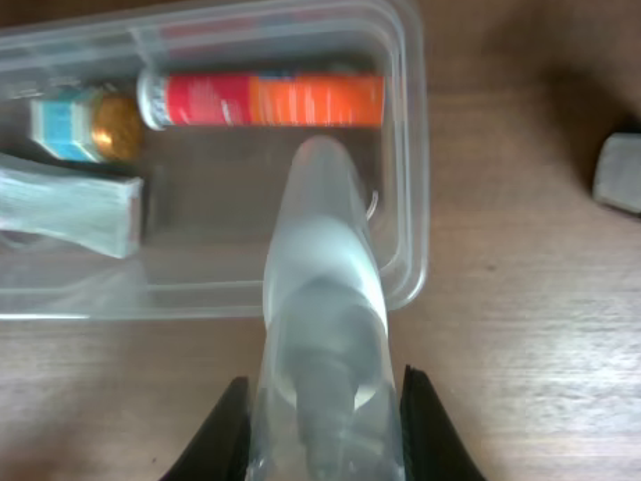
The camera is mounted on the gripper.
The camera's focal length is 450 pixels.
**How much extra distance from the camera does point <220, 252> have compared with point <335, 77> in centimeters? Answer in JSON.**
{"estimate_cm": 6.0}

**How much extra distance from the camera does point <103, 281> have compared with point <221, 419> in centimeters? Answer in JSON.**
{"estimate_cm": 25.1}

**Say the depth of point <181, 36>. (Unit: centimeters) Answer in JSON.**
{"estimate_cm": 27.0}

**how far away is point <536, 451> from the camera in this shot
(Unit: centimeters) Answer in JSON.**
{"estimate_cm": 32.0}

**What distance is point <170, 173> from the camera at in centimeters? Answer in JSON.**
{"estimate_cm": 29.6}

**So how far is point <181, 36> from point <221, 419> in centimeters? Answer in JSON.**
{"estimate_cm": 26.0}

